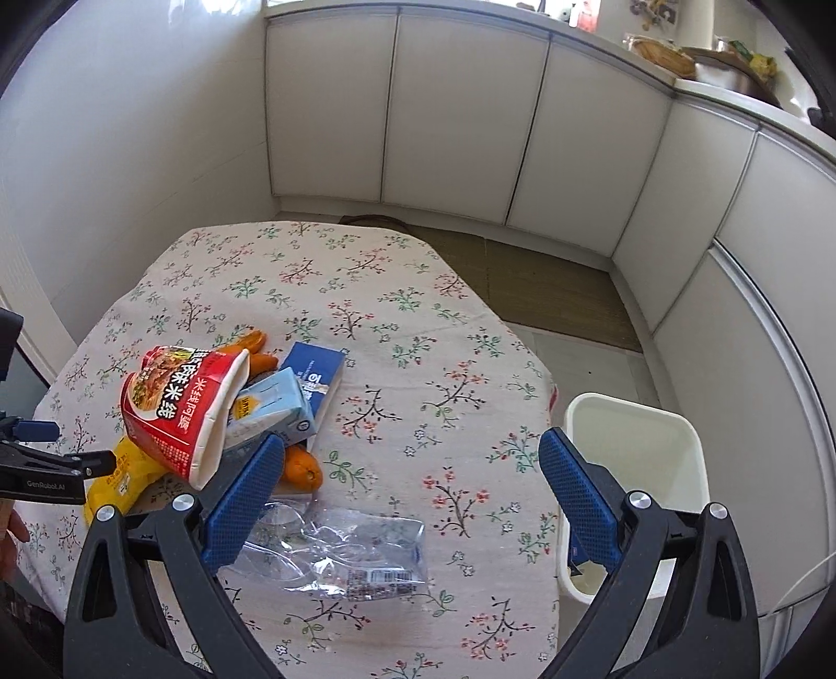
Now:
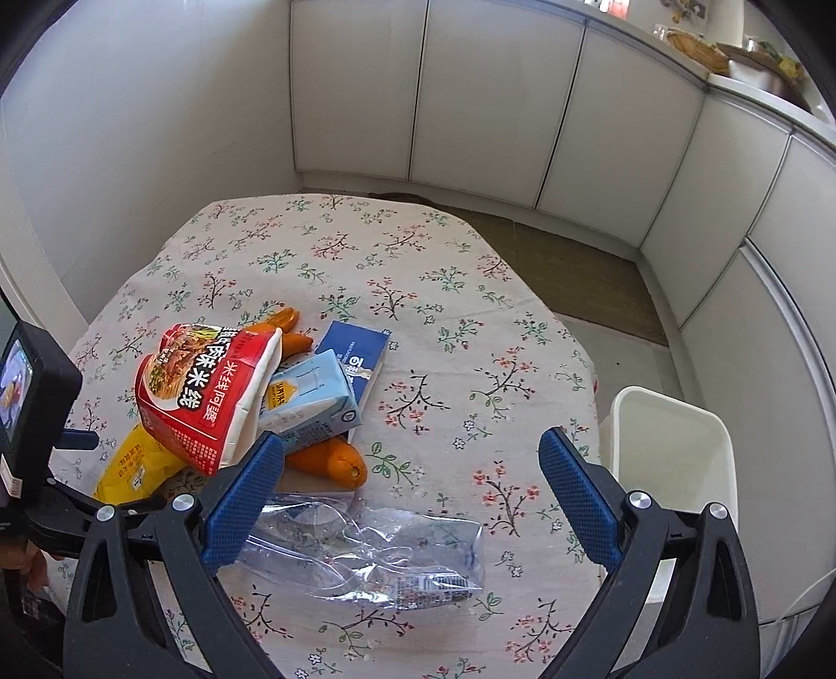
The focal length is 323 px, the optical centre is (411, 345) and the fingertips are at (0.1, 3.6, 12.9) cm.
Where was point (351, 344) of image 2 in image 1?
[311, 362]
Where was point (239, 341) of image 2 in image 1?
[208, 360]
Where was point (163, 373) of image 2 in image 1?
[144, 388]
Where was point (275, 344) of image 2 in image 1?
[240, 363]
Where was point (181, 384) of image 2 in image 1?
[159, 398]
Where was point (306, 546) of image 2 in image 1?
[270, 543]
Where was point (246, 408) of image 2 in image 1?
[213, 418]
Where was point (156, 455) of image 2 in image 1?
[140, 463]
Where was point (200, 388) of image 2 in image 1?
[175, 401]
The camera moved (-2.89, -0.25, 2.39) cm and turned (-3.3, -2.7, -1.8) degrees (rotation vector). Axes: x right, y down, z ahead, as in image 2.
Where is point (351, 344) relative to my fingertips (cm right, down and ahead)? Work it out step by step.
Match in image 1: (311, 362)
Lens distortion: too large to triangulate
Depth ≈ 26.9 cm
Right of the camera = (x - centre x) * depth / focal length = (351 - 411) * 26.9 / 323 = -5.0 cm
Down from the camera = (y - centre y) * depth / focal length = (344 - 345) * 26.9 / 323 = -0.1 cm
From the fingertips = (right, down, depth) - fingertips = (-5.0, -0.1, 26.9) - (0.1, 3.6, 12.9) = (-5.1, -3.7, 14.0) cm
Would closing now pinch that exact spot? no
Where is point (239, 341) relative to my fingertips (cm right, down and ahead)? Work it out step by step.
Match in image 1: (208, 360)
Lens distortion: too large to triangulate
Depth ≈ 18.9 cm
Right of the camera ≈ -11.2 cm
Down from the camera ≈ -0.3 cm
From the fingertips = (right, down, depth) - fingertips = (-11.2, -0.3, 18.9) - (0.1, 3.6, 12.9) = (-11.3, -3.9, 6.0) cm
Would closing now pinch that exact spot? no
